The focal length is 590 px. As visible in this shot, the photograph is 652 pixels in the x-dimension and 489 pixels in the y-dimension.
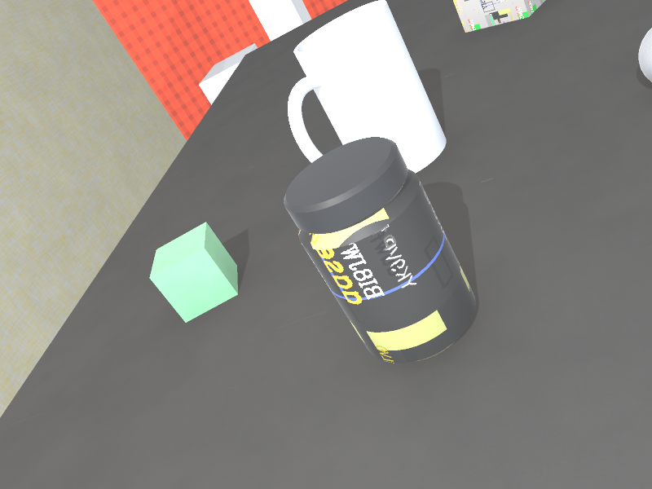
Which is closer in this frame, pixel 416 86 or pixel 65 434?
pixel 65 434

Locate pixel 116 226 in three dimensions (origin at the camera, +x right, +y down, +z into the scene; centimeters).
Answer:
(-37.9, -3.2, 106.8)

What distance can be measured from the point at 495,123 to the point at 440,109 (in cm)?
8.3

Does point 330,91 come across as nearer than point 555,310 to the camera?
No

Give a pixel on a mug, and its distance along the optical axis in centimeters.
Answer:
[366, 86], 40.8 centimeters

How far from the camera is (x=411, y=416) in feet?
0.842

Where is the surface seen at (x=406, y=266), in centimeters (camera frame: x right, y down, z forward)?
(3.4, 0.9, 24.9)

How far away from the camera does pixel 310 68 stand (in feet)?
1.361

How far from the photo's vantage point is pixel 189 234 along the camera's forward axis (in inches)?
17.25

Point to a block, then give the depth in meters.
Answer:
(195, 272), 0.411 meters

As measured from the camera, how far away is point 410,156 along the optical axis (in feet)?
1.428

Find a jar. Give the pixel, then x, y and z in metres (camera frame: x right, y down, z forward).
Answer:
(381, 250), at (0.023, 0.003, 0.243)

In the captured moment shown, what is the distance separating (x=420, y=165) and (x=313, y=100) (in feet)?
1.095

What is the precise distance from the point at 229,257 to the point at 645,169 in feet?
0.937

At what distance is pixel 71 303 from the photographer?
2.944ft

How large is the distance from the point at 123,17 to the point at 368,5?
2376 millimetres

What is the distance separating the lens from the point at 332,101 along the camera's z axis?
42.4 cm

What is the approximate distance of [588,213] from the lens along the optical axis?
308mm

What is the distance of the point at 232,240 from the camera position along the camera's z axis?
50.6 centimetres

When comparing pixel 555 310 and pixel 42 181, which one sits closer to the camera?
pixel 555 310
